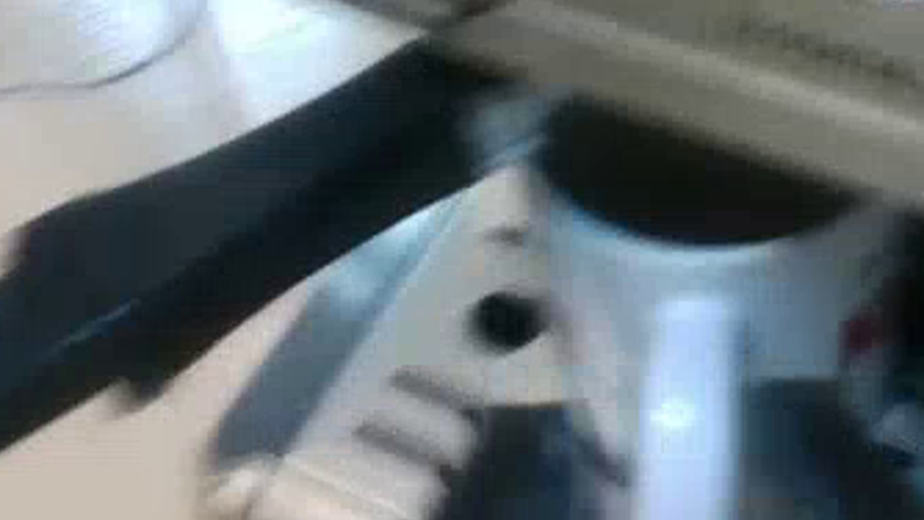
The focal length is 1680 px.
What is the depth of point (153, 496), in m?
0.45
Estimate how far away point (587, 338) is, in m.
0.34
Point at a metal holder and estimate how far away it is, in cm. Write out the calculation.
Pixel: (120, 280)
Opposite edges: (84, 198), (174, 378)
Size in the image = sqrt((174 - 84)**2 + (378 - 198)**2) = 201 px
Actual size ~ 3.1 cm
Distance from the camera = focal length * actual size / size in the image = 1680 * 3.1 / 201 = 25.9 cm
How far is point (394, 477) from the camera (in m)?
0.38
